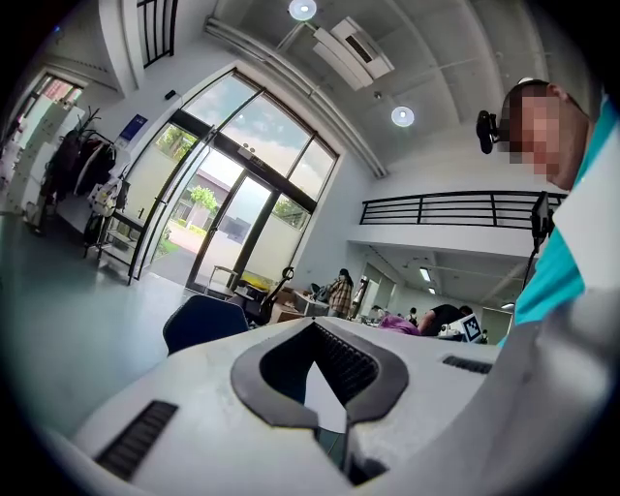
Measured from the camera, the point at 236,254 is 255.8 cm away.
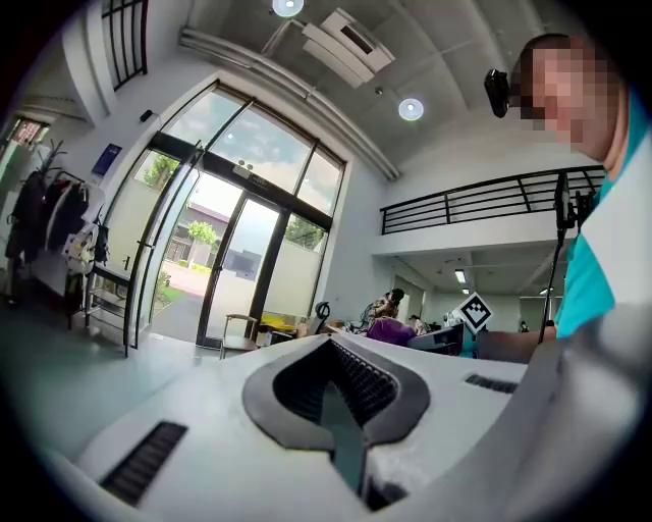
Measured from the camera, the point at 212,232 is 191.0 cm away.
